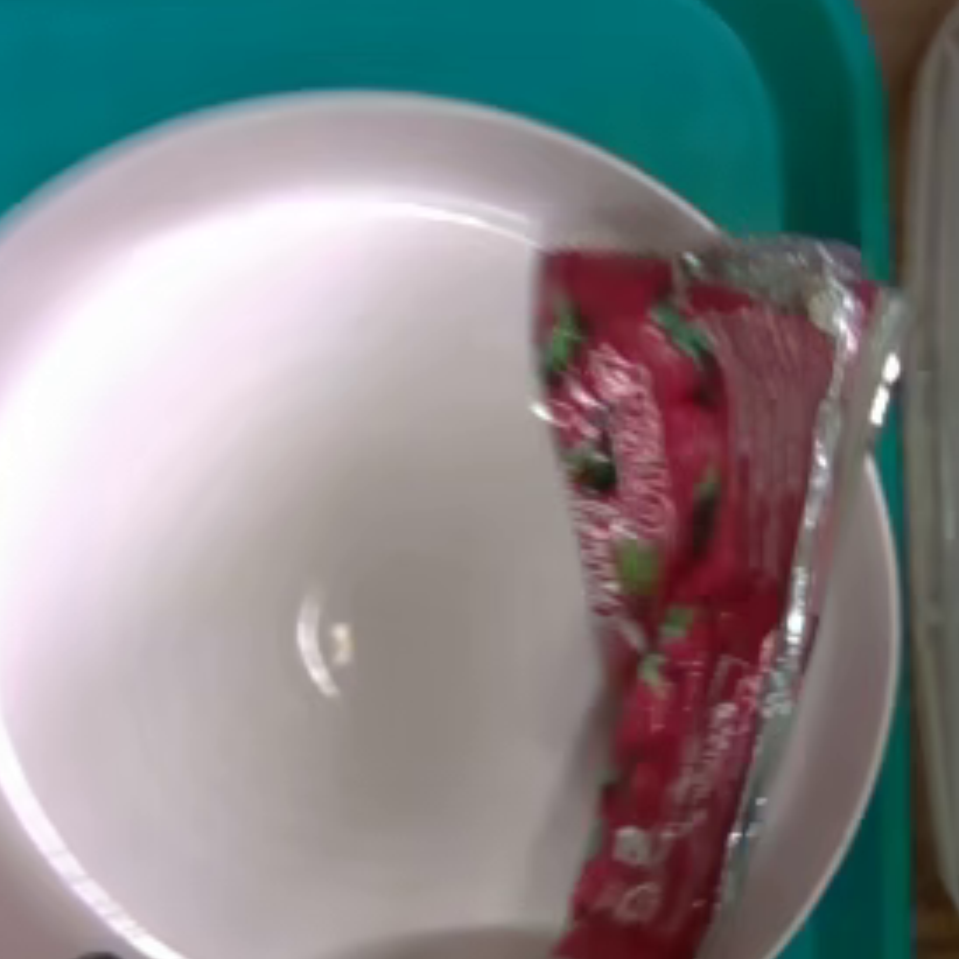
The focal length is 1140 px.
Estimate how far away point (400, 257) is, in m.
0.200
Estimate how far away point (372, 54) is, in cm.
20.7
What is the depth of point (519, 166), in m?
0.192
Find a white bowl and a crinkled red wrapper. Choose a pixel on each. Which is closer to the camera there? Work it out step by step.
White bowl: pixel (211, 649), depth ≈ 21.7 cm
Crinkled red wrapper: pixel (715, 351), depth ≈ 18.4 cm
Depths: 18.4 < 21.7
Answer: crinkled red wrapper
